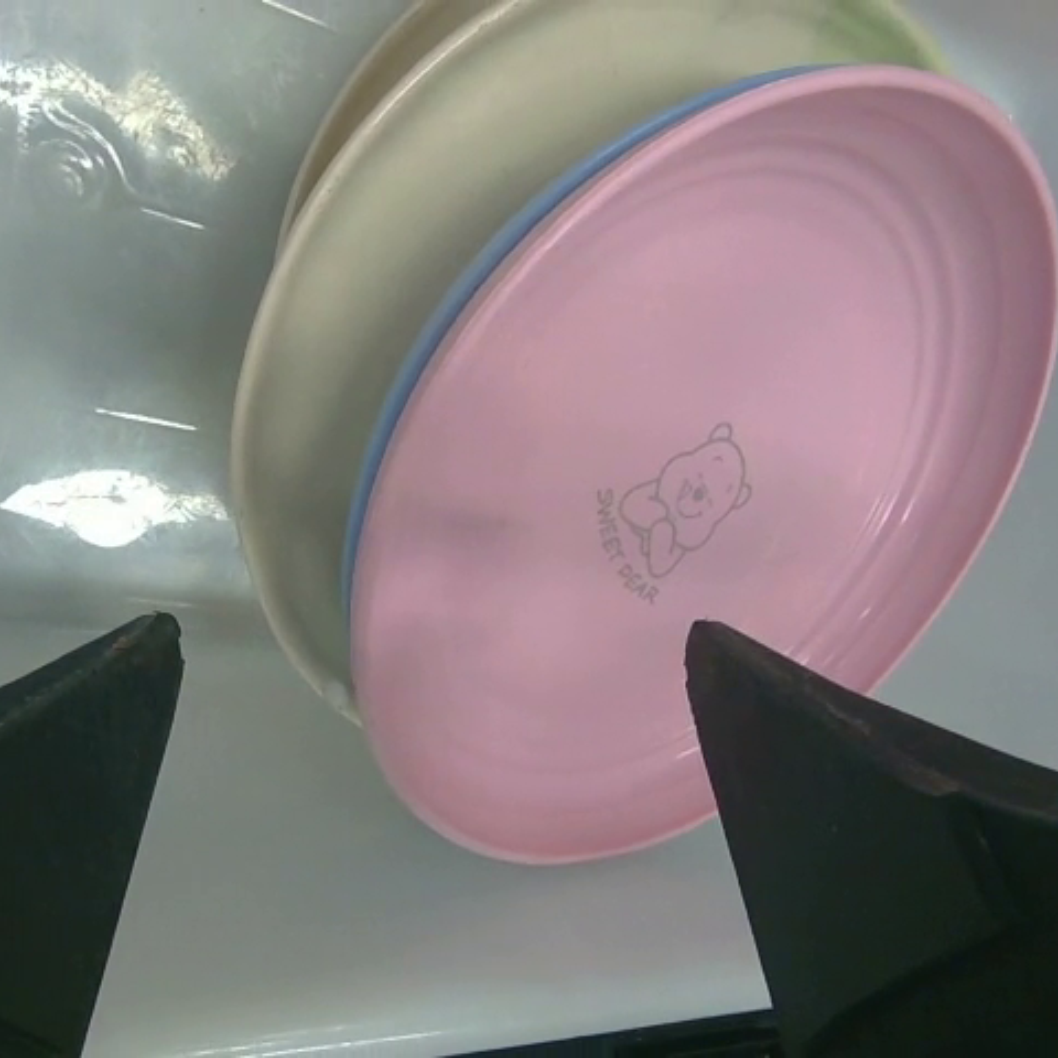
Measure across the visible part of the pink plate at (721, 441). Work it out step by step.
Actual size ~ 18.4 cm
Opposite edges: (387, 775), (1021, 141)
Size in the image = sqrt((1021 - 387)**2 + (775 - 141)**2) = 897 px
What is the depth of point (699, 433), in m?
0.208
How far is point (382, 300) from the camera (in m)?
0.169
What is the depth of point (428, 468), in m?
0.167
